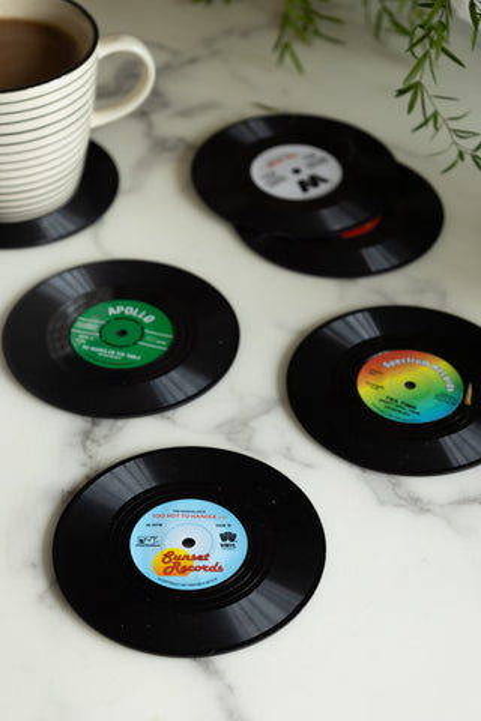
**Question:** From this photo, how wide is the mug handle, in metres?
**Answer:** About 0.029 m across.

**Question:** What length does the white record label at (x=296, y=171) have, in metres?
**Answer:** That's around 0.046 m.

**Question:** i need the depth for the mug handle
(in metres)
**Answer:** Looks like 0.822 m.

**Question:** How far does the green record label at (x=122, y=334) extend at its longest, in metres?
**Answer:** About 0.047 m.

